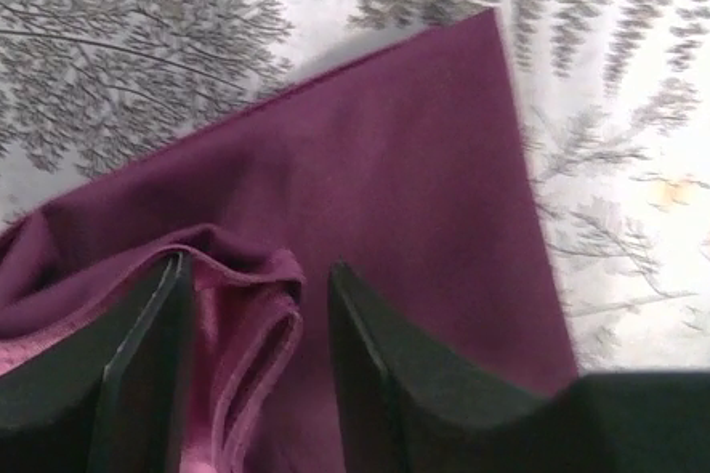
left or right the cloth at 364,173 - Right
